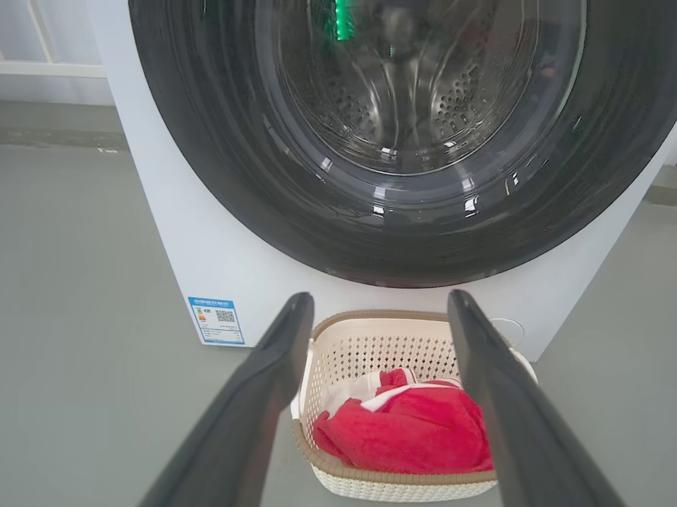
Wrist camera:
If you stretched a string from the spot at 227,360 straight to the spot at 328,89, how long would it be? 48.9 centimeters
The spot at 328,89 is how far from the camera? 40.3 centimeters
Can you tell how far the spot at 20,132 is from the camera? 126.8 centimeters
